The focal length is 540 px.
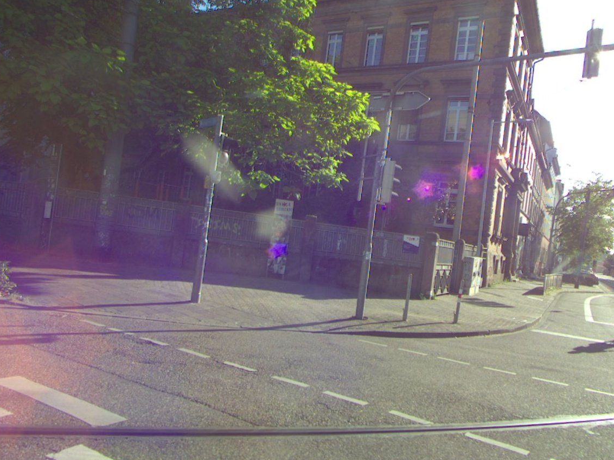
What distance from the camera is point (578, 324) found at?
16681 millimetres

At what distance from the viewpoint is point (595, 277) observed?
59.3 meters

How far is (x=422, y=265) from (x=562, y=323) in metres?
4.97

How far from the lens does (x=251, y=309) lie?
10.5 meters

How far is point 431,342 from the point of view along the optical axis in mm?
9892

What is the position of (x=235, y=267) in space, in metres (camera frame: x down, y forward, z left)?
(1.04, 15.26, 2.01)

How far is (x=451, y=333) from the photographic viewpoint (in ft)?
35.5

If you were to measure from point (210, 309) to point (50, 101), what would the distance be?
19.4 feet

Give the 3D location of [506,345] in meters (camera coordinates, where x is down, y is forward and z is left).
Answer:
(2.25, 10.61, -4.04)

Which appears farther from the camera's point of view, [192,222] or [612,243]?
[612,243]

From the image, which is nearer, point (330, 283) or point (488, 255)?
point (330, 283)

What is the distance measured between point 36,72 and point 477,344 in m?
10.8

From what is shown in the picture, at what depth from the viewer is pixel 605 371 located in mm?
8613

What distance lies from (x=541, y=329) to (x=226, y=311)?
888cm

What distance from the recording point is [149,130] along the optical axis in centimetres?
1646

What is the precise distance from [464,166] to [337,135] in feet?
34.0

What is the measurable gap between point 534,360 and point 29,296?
28.2ft

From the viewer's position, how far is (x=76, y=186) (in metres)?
16.9

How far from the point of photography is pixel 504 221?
31.9 m

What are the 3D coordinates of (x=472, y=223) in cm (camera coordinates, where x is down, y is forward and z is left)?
(-33, 2660, -834)

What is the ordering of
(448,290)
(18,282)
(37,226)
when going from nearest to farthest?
(18,282)
(37,226)
(448,290)

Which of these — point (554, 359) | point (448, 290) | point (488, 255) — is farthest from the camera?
point (488, 255)

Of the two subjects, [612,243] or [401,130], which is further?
[612,243]
